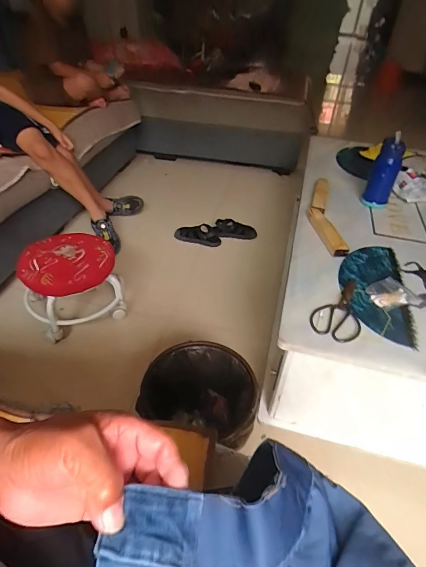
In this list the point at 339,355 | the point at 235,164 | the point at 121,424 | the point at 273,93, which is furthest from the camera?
the point at 235,164

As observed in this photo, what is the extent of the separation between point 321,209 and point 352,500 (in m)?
0.875

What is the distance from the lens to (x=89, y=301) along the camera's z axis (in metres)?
1.343

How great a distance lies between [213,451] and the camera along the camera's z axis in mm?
515

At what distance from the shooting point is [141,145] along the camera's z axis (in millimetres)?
2156

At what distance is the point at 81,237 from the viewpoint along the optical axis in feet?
3.988

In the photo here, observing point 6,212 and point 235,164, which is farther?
point 235,164

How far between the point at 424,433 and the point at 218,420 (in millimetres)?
467

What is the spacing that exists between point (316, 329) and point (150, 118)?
179.1 centimetres

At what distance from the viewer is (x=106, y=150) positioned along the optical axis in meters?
1.818

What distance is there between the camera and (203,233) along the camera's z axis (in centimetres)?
163.7

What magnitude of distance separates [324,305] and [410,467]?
1.677ft

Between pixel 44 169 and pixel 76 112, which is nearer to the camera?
pixel 44 169

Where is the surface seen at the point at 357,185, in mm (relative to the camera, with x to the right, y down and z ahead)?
(521, -352, 1281)

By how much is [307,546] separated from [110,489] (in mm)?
166

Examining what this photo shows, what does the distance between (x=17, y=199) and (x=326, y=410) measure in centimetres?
114.6

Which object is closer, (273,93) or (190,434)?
(190,434)

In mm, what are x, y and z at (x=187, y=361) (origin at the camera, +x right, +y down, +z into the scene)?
(-59, 185, 857)

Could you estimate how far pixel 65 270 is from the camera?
3.536ft

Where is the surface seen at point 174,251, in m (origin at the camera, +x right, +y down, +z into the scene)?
(-0.180, -0.152, 1.685)

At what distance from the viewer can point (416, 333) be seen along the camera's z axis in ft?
2.420

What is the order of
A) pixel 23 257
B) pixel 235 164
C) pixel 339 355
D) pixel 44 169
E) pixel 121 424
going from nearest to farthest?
1. pixel 121 424
2. pixel 339 355
3. pixel 23 257
4. pixel 44 169
5. pixel 235 164

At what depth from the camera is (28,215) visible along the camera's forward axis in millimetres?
1391
